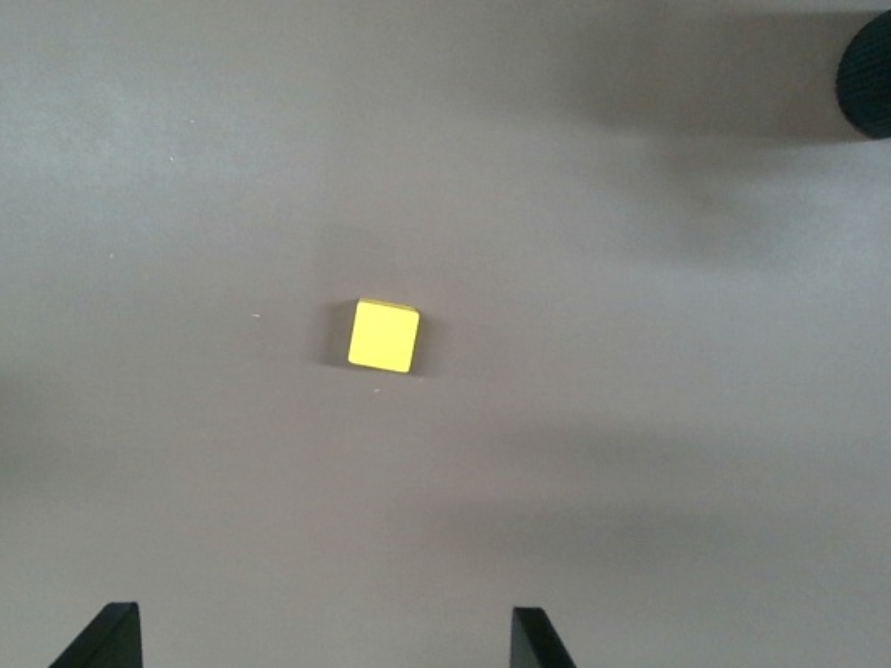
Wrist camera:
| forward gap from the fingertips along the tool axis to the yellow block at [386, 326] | 34.7 cm |
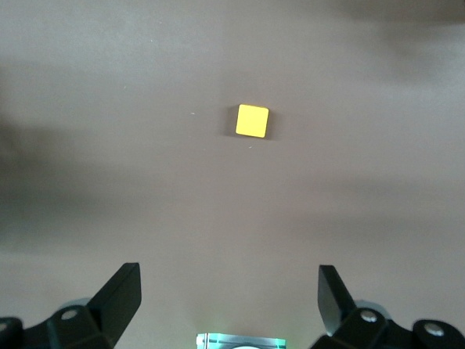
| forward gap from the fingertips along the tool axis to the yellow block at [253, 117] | 36.2 cm |
